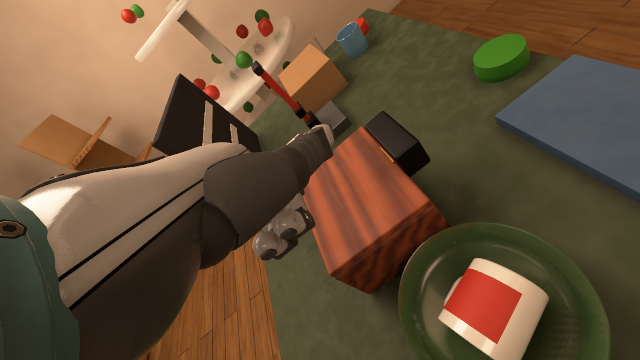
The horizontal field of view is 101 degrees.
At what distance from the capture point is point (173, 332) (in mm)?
2361

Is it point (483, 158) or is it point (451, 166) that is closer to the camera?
point (483, 158)

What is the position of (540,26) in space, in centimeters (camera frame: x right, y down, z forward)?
(133.5, -93.0, 162.3)

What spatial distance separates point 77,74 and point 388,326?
323.3 cm

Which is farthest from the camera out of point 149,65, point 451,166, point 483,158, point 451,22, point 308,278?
point 149,65

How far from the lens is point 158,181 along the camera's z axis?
0.231 ft

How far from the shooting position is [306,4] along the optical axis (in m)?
2.61

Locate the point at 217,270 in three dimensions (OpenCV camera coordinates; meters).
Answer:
(-0.927, 0.819, 2.425)

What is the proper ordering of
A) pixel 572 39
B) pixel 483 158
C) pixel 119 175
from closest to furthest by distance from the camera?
pixel 119 175 → pixel 483 158 → pixel 572 39

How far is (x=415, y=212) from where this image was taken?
442mm

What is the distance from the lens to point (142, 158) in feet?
8.48

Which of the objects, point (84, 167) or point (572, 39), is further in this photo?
point (84, 167)

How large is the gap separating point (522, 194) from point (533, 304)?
0.22m

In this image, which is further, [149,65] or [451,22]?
[149,65]

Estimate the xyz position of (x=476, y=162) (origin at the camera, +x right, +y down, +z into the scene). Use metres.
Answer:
(0.335, -0.037, 0.574)

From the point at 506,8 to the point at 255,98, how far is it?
2339mm

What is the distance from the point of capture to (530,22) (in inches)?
66.26

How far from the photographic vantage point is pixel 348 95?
101.6cm

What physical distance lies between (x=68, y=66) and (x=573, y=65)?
3.36 m

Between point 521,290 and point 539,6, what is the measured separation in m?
2.16

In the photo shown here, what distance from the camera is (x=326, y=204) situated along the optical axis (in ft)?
1.88

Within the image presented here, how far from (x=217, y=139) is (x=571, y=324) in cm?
96.4

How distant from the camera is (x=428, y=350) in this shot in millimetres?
430
